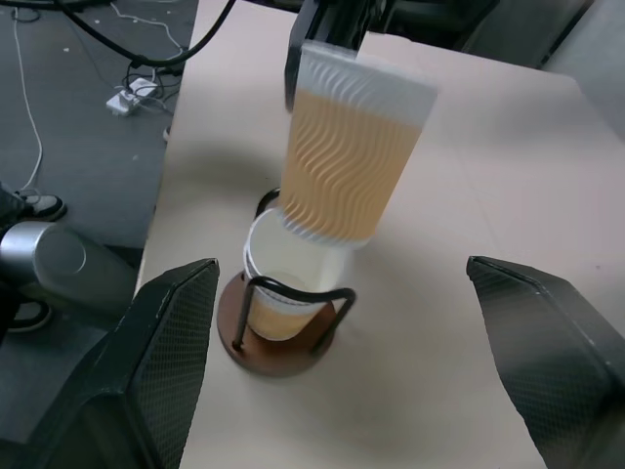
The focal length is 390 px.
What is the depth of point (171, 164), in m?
0.390
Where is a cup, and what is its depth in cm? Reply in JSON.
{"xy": [361, 112], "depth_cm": 16.3}
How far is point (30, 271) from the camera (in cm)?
39.4
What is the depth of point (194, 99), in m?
0.452
